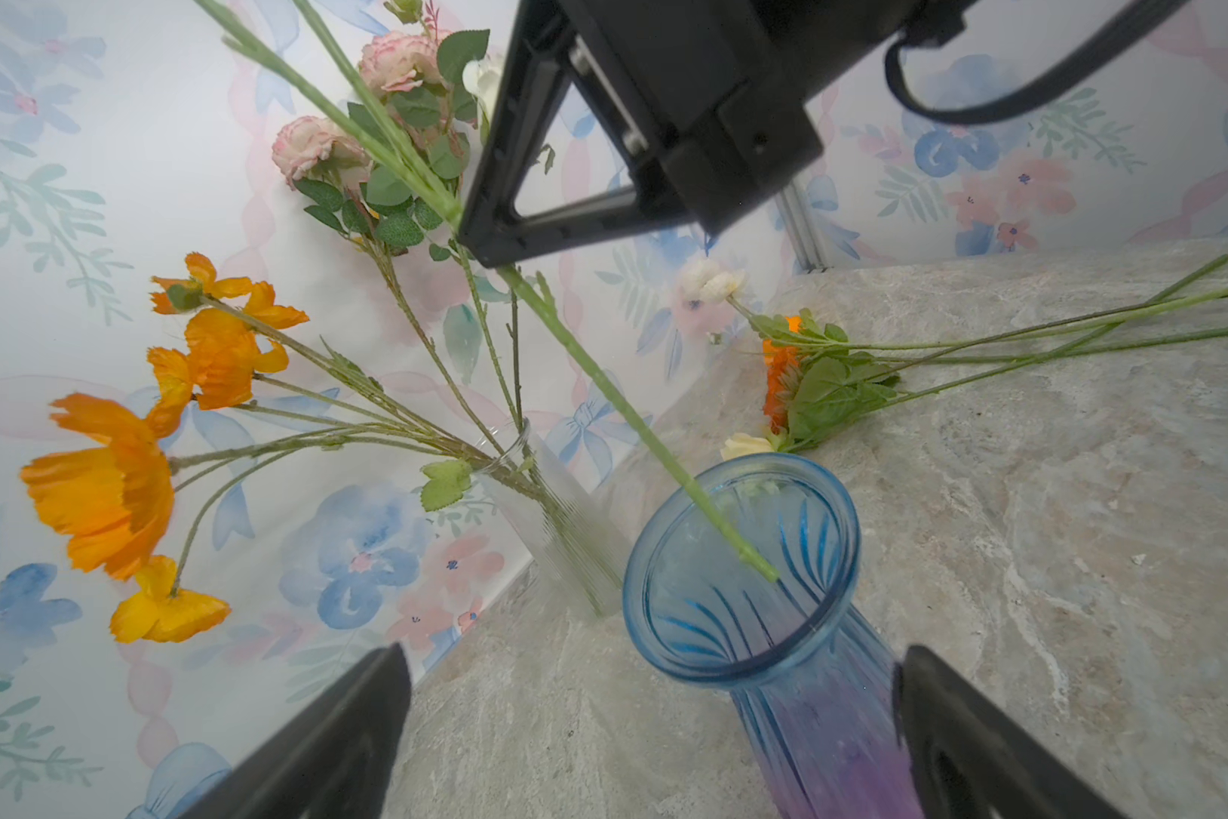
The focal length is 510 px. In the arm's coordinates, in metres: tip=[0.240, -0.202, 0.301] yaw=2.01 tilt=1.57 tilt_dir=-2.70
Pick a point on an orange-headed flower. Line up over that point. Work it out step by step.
Orange-headed flower: pixel (99, 492)
Going straight down, the gripper lands: below the picture
Gap right in the picture: about -0.190 m
Gap up in the picture: about 0.092 m
Picture right, in the arm's axes = (cos(yaw), sin(yaw)) = (cos(2.01), sin(2.01)) = (-0.425, 0.905)
Picture up, in the arm's axes = (-sin(yaw), cos(yaw)) = (-0.905, -0.425)
Move = gap right * picture right + gap up * picture up = -0.190 * (-0.425, 0.905) + 0.092 * (-0.905, -0.425) = (-0.003, -0.211) m
Target = tip + move = (0.240, -0.202) + (-0.003, -0.211) = (0.237, -0.413) m
Distance to move = sqrt((-0.003)^2 + (-0.211)^2) = 0.211 m
Lined up before the move (within 0.02 m)? 0.211 >= 0.02, so no
